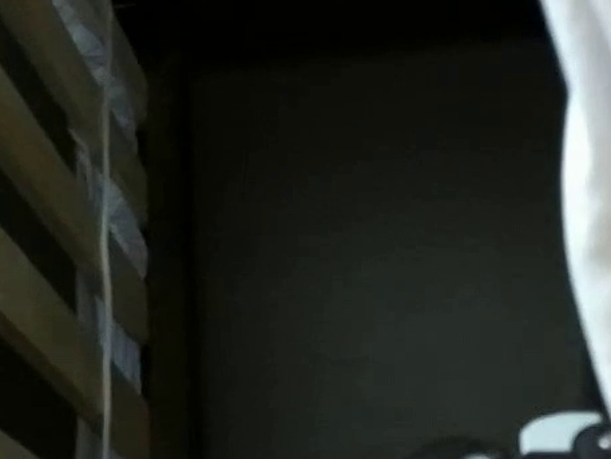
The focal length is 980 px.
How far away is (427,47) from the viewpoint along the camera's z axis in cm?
140.1

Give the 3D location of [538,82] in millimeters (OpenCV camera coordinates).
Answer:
(316, -201, 1316)

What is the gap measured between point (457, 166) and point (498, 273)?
177 mm

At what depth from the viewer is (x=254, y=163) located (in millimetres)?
1386

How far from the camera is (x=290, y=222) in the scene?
51.93 inches

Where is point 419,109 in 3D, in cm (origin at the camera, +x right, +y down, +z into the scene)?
(15.7, -16.5, 135.3)

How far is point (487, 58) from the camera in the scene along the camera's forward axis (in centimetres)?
136.2

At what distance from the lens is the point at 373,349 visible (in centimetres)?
118.0

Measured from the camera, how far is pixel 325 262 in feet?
4.162

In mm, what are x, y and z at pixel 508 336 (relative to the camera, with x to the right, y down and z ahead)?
(237, 125, 1123)

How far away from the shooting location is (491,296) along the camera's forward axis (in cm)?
116.5

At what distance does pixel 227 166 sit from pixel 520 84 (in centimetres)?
41.6

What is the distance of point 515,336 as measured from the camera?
1120 millimetres

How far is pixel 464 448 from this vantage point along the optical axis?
4.68 inches
